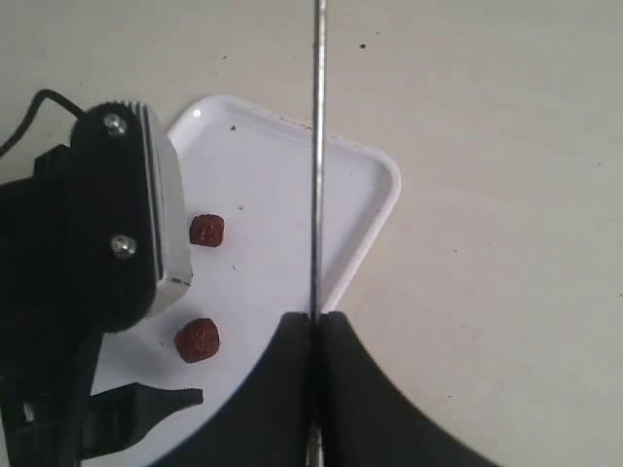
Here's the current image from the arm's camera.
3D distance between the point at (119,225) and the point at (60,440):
70 millimeters
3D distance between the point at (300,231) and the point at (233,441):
264 millimeters
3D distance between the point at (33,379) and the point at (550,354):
244 millimeters
